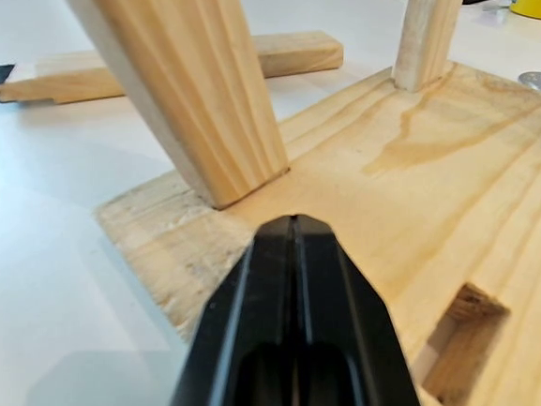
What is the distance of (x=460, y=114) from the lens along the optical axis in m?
0.17

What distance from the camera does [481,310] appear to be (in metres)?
0.09

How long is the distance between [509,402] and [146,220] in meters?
0.12

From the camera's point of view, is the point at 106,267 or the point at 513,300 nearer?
the point at 513,300

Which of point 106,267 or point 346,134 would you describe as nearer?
point 106,267

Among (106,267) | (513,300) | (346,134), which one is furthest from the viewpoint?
(346,134)

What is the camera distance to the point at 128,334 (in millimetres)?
97

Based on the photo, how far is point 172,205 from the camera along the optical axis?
0.11 m

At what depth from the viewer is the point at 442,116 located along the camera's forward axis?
164 mm

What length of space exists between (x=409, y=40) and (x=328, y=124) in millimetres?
74

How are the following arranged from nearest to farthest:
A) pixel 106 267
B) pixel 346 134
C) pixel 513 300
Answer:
pixel 513 300 → pixel 106 267 → pixel 346 134

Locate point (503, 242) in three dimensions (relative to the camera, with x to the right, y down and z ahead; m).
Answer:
(0.086, 0.015, 0.101)

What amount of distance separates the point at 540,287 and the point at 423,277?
0.130ft

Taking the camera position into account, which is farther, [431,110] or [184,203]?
[431,110]

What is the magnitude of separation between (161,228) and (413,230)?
3.67 inches

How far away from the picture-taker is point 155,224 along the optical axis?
107mm

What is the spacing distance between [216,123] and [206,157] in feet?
0.04

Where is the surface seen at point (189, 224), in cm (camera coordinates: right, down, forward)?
(-3.0, 0.8, 10.6)

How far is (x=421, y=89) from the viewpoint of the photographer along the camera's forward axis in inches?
7.40

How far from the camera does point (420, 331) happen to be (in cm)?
8.1

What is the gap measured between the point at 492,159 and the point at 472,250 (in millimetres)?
65

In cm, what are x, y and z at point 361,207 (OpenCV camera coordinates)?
(3.7, 0.2, 11.3)

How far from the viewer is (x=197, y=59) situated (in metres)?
0.09
